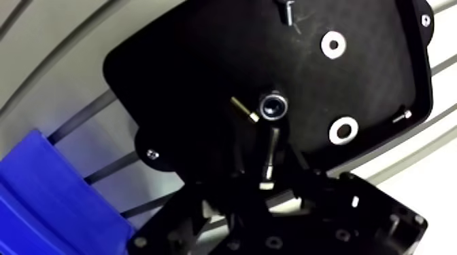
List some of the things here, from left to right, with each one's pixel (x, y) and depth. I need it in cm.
blue plastic bin: [46, 207], 15.9 cm
small silver screw: [152, 154], 18.4 cm
brass screw: [253, 116], 16.7 cm
white washer: [330, 36], 14.7 cm
white washer: [334, 138], 18.0 cm
black tray: [354, 75], 15.9 cm
small silver screw: [426, 19], 12.8 cm

